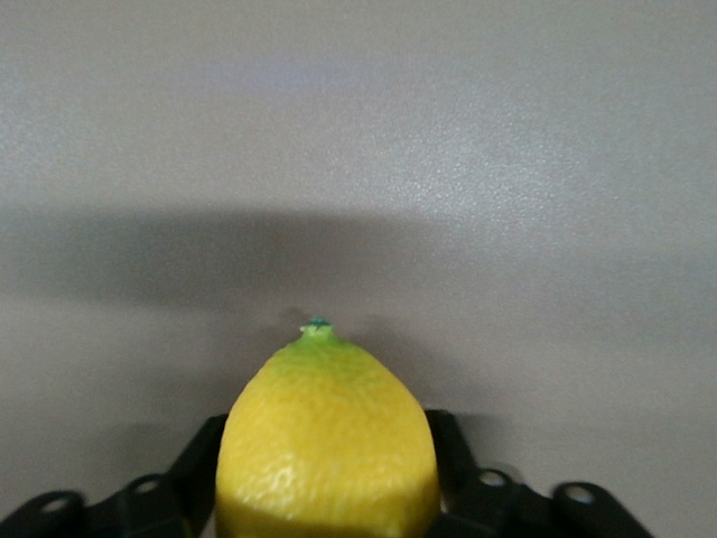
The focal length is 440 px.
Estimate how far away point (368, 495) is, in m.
0.097
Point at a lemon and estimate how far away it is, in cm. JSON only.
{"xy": [327, 454], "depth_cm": 9.9}
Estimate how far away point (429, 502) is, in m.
0.106
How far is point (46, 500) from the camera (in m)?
0.100
